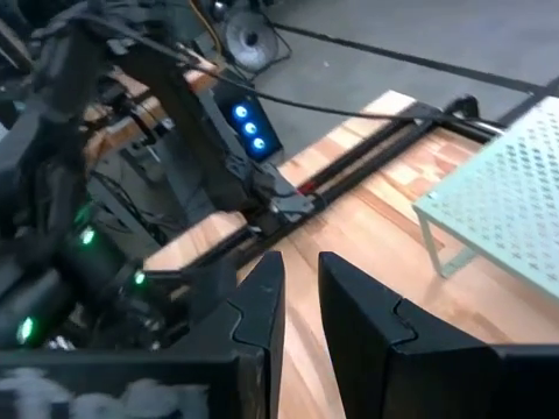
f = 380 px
The depth of the point at (132,158) is 2.72m.
Between the point at (247,147) and the point at (476,22), the distance is 1.73m.
The point at (132,158) lies at a distance from the point at (377,73) of about 1.83m.
